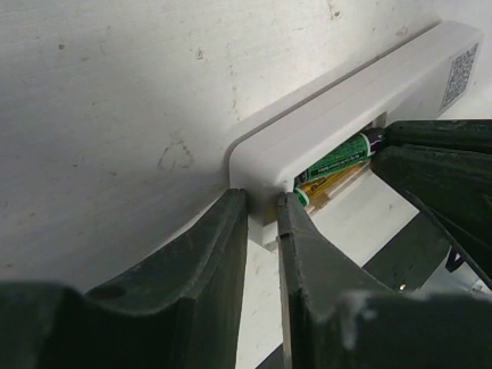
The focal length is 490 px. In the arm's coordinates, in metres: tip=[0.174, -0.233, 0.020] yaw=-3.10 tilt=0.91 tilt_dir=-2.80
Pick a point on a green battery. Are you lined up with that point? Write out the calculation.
Green battery: at (360, 145)
Spot straight below the gripper: (262, 199)
Offset right in the image ≈ 0.041 m
Offset up in the image ≈ 0.000 m
Image right, in the arm's axes = (cos(yaw), sin(yaw)) = (cos(-3.10), sin(-3.10)) = (-0.999, -0.042)
Image up, in the arm's axes = (-sin(yaw), cos(yaw)) = (0.042, -0.999)
Move = offset right × image right + offset up × image up = 0.041 × (-0.999, -0.042) + 0.000 × (0.042, -0.999) = (-0.041, -0.002) m
Target = tip + move = (0.174, -0.233) + (-0.041, -0.002) = (0.133, -0.235) m
Distance to move = √((-0.041)² + (-0.002)²) = 0.041 m
Lined up (within 0.02 m)? 0.041 ≥ 0.02, so no
